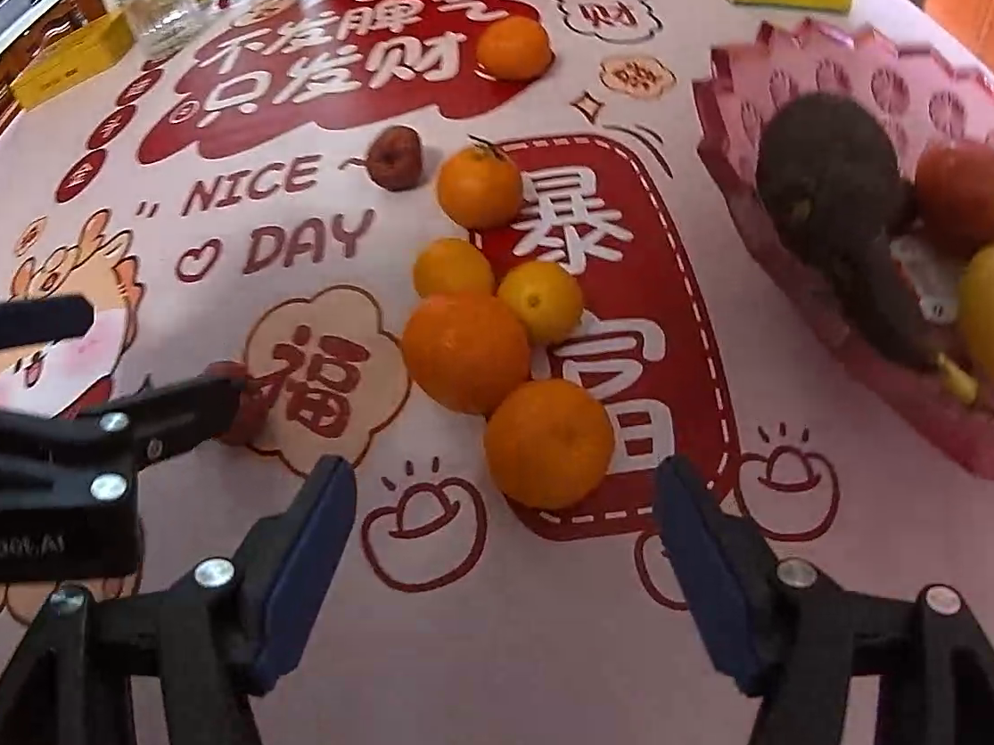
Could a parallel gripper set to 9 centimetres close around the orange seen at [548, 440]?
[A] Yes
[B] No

[A] Yes

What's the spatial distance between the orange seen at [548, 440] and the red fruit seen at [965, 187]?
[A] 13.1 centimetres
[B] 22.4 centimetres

[B] 22.4 centimetres

